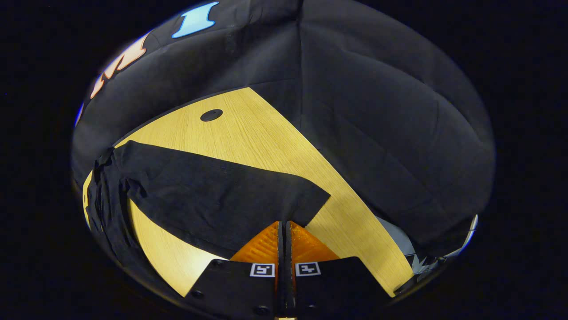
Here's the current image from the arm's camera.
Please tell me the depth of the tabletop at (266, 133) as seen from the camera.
22.4 cm
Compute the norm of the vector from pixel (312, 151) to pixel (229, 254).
17.7 cm
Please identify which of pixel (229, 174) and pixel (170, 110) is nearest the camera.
pixel (229, 174)
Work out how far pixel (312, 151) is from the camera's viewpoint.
19.9 cm
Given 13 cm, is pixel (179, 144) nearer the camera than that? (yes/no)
no
